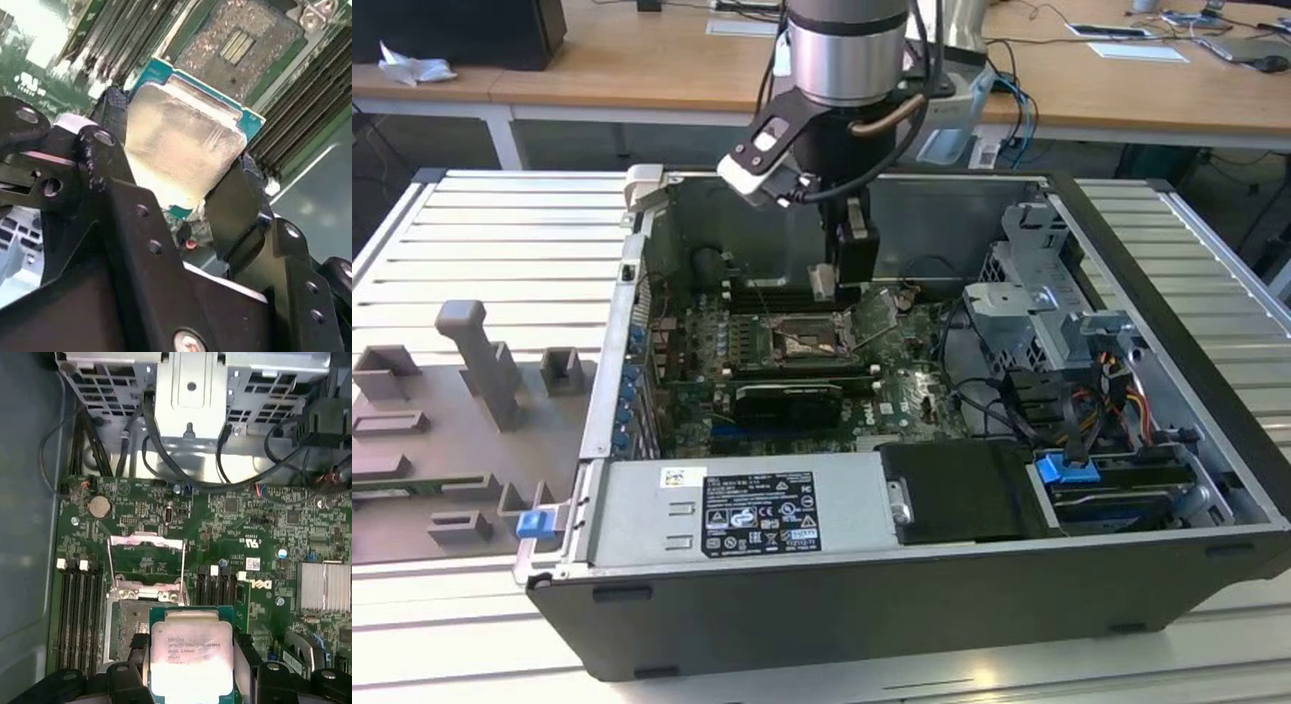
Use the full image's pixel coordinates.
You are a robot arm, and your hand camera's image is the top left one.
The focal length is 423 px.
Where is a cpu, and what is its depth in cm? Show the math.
Position in the image: (181, 144)
Edge pixels: (129, 96), (225, 172)
Apparent size = sqrt((225 - 129)^2 + (172 - 96)^2) = 122 px
Real size ≈ 4.3 cm
Depth = focal length * real size / apparent size = 423 * 4.3 / 122 = 14.9 cm
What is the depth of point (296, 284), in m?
0.091
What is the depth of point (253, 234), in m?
0.123
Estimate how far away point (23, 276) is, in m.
0.243
